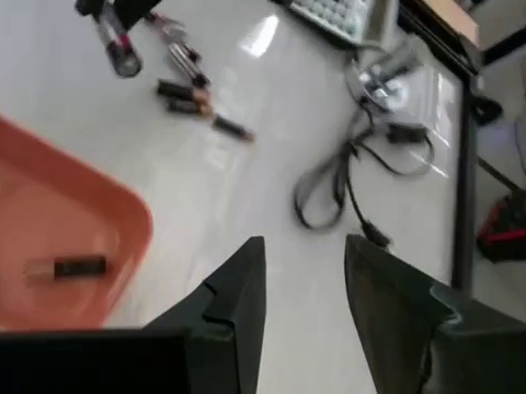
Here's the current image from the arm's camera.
### Sweeping left in the camera image, does the gripper travel toward or away from the calculator at (356, 21)?
away from

### Imagine wiping the image blank with a sideways stroke beginning at the left border. Does the orange tray at (23, 207) vanish ahead of the centre point?
yes

### If the camera rolled a half turn around its lens axis, which side of the image would the orange tray at (23, 207) be on, right or left?
right

